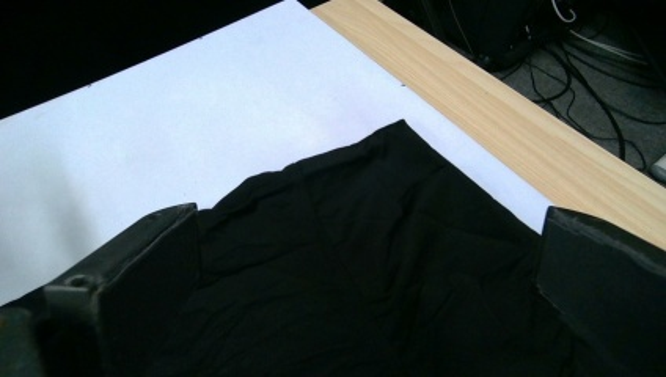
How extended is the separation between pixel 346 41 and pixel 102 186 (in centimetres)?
27.1

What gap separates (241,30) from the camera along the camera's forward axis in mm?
389

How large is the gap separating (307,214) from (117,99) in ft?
0.800

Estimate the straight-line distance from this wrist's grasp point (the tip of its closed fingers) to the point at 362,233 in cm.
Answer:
12.6

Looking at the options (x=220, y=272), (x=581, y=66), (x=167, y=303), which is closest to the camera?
(x=167, y=303)

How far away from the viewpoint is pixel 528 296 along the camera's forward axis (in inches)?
7.99

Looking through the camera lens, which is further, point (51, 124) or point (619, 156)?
point (619, 156)

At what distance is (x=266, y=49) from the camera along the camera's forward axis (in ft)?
1.206

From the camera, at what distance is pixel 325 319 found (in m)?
0.204

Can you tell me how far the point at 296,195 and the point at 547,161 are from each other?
217mm

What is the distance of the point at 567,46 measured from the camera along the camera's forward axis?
136.2 centimetres

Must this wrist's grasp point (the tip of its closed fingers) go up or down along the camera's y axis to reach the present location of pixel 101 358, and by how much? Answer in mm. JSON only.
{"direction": "down", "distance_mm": 21}

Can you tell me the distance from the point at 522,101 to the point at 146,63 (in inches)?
15.41

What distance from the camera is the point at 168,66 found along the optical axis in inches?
14.28

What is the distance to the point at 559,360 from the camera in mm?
185

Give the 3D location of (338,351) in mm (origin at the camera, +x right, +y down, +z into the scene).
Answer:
(3, 93, 194)

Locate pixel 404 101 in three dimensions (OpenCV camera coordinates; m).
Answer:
(0.065, -0.079, 0.311)

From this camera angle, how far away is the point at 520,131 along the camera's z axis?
1.021 feet

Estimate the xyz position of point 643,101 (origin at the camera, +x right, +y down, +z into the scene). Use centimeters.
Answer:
(108.2, -30.4, 118.2)

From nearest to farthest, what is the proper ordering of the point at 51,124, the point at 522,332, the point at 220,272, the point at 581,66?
the point at 522,332, the point at 220,272, the point at 51,124, the point at 581,66

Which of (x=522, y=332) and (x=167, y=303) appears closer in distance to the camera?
(x=167, y=303)

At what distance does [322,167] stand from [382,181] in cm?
4.6

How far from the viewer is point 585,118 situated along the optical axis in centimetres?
116.3

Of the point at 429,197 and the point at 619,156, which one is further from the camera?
the point at 619,156

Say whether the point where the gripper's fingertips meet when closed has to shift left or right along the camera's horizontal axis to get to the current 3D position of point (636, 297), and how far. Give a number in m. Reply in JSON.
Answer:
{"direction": "right", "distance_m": 0.047}

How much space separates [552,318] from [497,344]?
3.6 centimetres

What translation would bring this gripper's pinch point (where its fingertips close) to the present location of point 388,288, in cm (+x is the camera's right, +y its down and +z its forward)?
(2.6, 5.6, 10.0)
